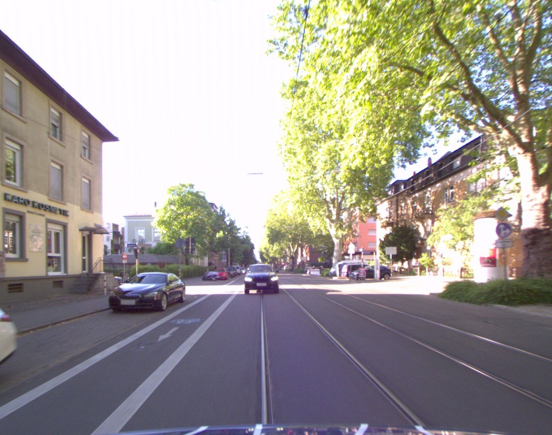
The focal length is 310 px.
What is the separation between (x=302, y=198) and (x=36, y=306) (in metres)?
33.0

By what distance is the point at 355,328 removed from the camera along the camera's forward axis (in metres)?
8.03

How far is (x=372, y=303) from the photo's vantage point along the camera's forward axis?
1315cm

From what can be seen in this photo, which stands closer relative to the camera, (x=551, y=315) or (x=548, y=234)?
(x=551, y=315)

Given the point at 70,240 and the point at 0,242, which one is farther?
the point at 70,240

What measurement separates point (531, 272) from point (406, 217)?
38.9m

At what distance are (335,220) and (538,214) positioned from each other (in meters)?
32.9

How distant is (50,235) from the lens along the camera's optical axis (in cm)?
1459

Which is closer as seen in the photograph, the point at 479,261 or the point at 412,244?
the point at 479,261

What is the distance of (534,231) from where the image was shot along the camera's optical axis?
41.0 ft

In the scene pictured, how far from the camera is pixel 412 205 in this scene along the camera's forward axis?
48.1 meters

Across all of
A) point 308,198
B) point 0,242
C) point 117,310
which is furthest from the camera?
point 308,198

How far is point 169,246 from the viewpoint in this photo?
42.8 meters

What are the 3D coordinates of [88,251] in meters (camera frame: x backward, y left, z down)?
(-17.72, 11.15, 2.04)

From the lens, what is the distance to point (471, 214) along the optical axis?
29.2 m

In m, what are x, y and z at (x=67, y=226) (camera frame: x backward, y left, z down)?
(-15.59, 10.82, 0.50)

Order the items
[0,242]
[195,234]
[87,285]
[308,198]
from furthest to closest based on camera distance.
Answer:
1. [195,234]
2. [308,198]
3. [87,285]
4. [0,242]

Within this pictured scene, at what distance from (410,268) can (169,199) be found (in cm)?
3317

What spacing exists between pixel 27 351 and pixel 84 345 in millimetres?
1036

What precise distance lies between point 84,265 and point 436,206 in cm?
4018

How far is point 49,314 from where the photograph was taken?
949cm

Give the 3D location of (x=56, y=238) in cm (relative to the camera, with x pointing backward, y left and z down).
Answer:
(-1536, 1129, 112)

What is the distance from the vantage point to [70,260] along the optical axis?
1566 centimetres
